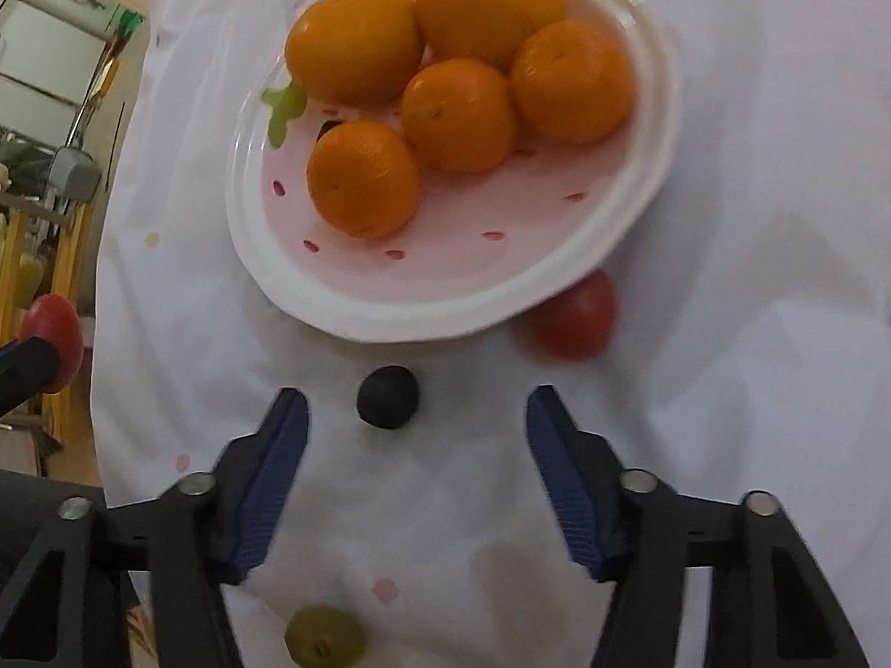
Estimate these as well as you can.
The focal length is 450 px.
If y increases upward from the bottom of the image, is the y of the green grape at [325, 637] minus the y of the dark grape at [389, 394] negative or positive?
negative
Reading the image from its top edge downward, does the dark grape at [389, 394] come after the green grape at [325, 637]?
no
